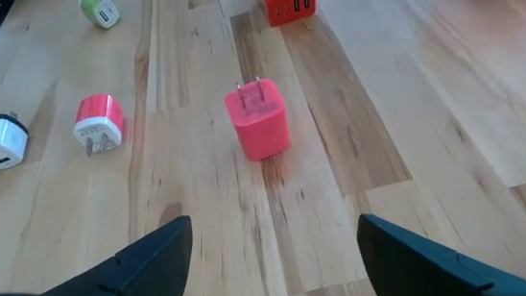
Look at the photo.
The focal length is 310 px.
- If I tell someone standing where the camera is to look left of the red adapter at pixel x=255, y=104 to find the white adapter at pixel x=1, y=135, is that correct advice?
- yes
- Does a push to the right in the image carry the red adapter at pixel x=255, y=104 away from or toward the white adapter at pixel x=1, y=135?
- away from
